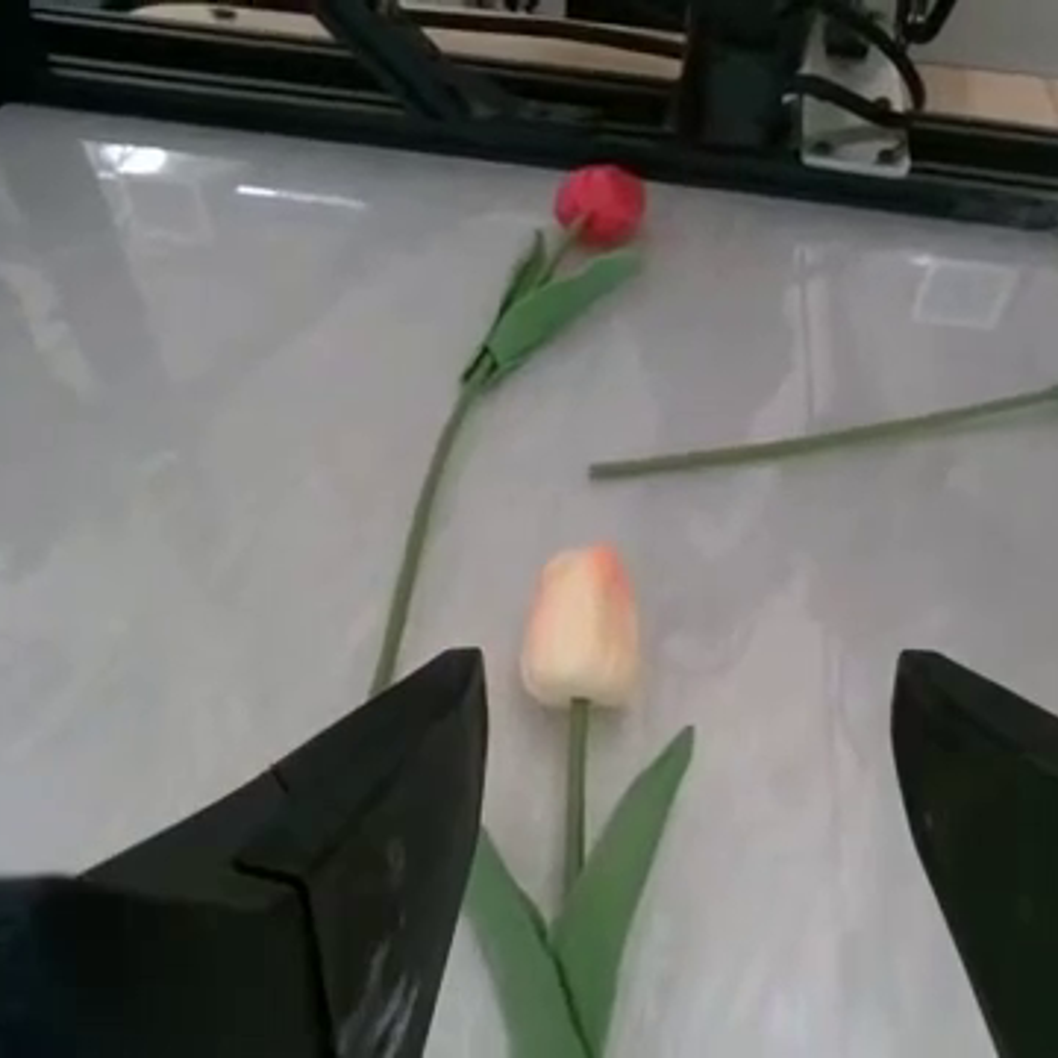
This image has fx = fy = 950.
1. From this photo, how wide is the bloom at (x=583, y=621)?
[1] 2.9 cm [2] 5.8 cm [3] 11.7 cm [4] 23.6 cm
[1] 2.9 cm
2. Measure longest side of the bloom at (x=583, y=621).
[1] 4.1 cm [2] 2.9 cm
[1] 4.1 cm
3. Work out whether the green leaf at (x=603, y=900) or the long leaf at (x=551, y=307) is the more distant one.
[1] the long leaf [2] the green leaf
[1] the long leaf
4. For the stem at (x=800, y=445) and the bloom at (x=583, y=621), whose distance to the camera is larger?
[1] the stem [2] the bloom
[1] the stem
